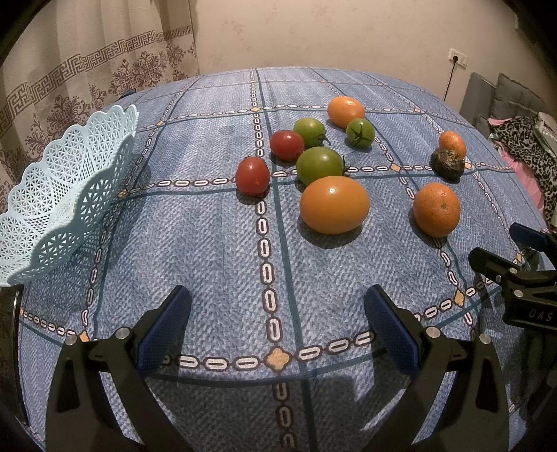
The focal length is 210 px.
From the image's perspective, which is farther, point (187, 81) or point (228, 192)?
point (187, 81)

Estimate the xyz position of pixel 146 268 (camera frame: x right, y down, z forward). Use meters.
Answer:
(-0.083, 0.026, 0.117)

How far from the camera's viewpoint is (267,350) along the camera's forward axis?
9.5 cm

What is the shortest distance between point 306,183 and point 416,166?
13.2cm

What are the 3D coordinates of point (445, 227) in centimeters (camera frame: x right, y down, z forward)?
(11.6, 0.0, 11.3)

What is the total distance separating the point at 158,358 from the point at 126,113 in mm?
217

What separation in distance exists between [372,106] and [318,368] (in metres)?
0.324

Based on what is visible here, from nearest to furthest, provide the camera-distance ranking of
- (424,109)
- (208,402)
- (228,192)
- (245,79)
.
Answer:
1. (208,402)
2. (228,192)
3. (424,109)
4. (245,79)

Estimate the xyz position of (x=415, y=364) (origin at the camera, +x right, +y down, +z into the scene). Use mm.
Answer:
(49, 48, 52)

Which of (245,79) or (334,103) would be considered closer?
(334,103)

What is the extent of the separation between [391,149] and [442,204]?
0.106 metres

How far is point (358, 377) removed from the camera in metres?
0.084

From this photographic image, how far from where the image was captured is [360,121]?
175 millimetres

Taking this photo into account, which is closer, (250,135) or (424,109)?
(250,135)

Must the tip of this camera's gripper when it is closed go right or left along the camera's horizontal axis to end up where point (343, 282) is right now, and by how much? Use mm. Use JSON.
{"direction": "right", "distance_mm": 39}

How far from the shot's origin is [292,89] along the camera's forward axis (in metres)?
0.282

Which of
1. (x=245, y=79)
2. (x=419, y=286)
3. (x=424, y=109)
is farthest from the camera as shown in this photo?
(x=245, y=79)

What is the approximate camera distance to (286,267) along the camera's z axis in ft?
0.400

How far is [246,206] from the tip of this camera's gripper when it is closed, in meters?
0.057

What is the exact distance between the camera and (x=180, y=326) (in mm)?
93

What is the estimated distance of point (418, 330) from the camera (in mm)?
63

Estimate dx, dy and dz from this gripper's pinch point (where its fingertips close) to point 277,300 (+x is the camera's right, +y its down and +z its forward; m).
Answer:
(0.001, 0.004, -0.020)

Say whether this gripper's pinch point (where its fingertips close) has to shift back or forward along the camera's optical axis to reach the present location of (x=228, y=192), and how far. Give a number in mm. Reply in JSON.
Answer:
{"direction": "forward", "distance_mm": 26}

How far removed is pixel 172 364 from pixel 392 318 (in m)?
0.111

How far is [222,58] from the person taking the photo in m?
0.803

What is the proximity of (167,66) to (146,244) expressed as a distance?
1023 millimetres

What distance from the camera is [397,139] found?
0.206 meters
